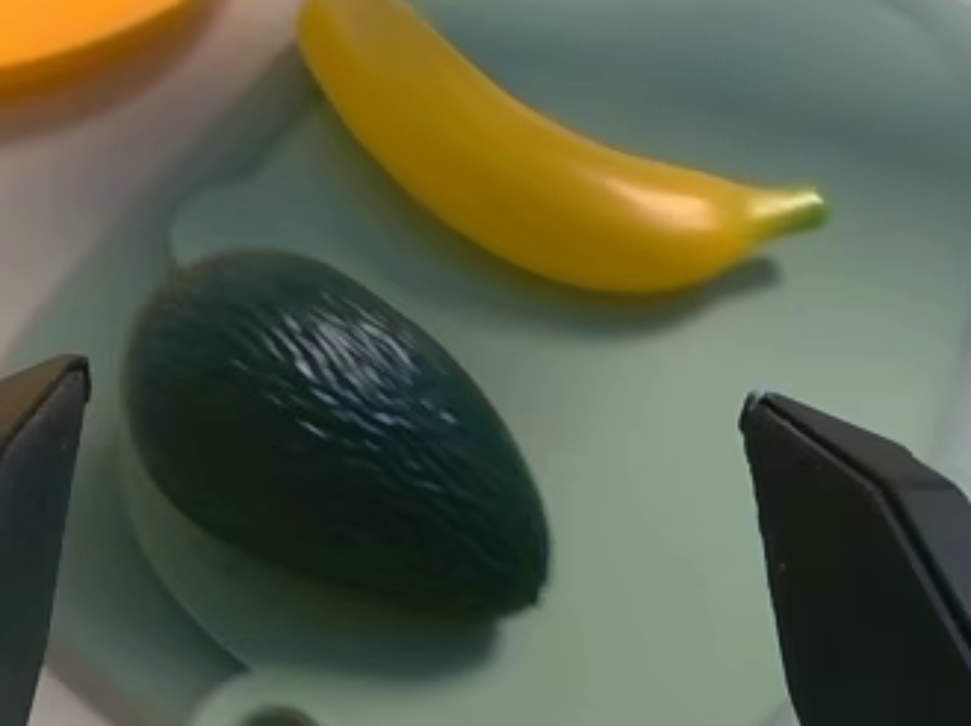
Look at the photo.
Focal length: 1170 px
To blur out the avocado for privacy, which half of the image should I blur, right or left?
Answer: left
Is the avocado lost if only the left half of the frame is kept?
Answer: no
